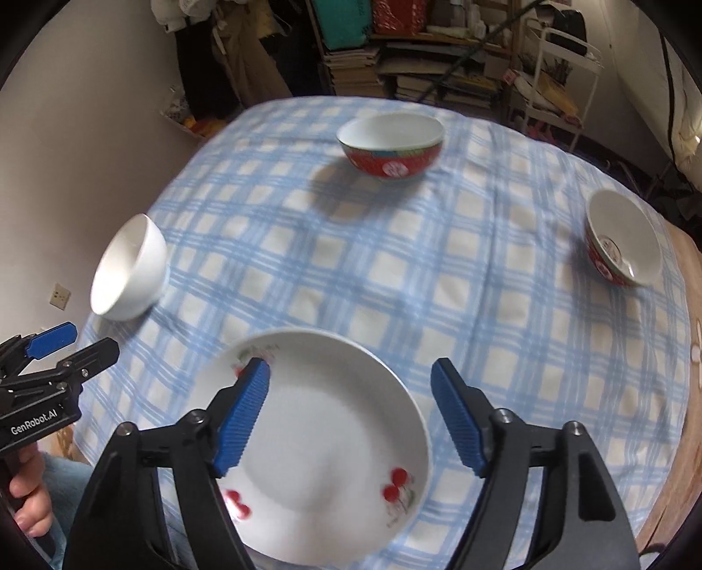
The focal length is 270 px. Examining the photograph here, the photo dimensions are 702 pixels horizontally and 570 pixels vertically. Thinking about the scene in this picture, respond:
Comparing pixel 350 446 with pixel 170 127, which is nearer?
pixel 350 446

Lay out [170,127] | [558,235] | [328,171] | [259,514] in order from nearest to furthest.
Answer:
1. [259,514]
2. [558,235]
3. [328,171]
4. [170,127]

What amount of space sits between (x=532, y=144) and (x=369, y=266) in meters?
0.31

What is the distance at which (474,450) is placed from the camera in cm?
6.1

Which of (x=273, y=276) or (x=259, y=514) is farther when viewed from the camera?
(x=273, y=276)

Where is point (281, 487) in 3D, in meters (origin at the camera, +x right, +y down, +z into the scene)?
(-0.055, 0.156, 0.169)

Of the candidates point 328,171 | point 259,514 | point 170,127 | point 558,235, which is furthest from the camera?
point 170,127

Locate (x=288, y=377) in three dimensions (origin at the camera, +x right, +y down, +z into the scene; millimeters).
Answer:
(-48, 67, 199)

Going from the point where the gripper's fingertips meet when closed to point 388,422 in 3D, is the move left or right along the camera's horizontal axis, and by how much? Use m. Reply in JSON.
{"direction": "right", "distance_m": 0.025}

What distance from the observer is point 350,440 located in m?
0.18

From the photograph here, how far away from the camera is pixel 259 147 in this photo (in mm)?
345

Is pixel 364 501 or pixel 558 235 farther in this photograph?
pixel 558 235

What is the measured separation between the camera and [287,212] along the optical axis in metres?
0.27

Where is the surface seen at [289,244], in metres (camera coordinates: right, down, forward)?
(-0.058, -0.044, 0.256)

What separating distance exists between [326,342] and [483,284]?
13.9 cm

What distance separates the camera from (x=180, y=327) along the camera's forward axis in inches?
9.44

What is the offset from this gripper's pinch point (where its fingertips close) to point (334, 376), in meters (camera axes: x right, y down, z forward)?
(-0.013, 0.027, 0.064)

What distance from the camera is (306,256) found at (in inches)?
9.70

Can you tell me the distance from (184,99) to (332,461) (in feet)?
3.96

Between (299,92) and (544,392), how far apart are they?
1.18 metres

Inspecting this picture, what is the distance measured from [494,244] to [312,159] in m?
0.23

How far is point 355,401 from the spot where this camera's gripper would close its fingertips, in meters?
0.07

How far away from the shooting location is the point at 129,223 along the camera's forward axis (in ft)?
0.85

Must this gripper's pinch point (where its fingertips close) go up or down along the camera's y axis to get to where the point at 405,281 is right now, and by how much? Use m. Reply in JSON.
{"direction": "up", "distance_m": 0.044}

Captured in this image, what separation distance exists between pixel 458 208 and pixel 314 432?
0.24 meters

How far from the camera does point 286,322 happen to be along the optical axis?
0.752 feet

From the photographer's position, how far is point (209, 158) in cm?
38.0
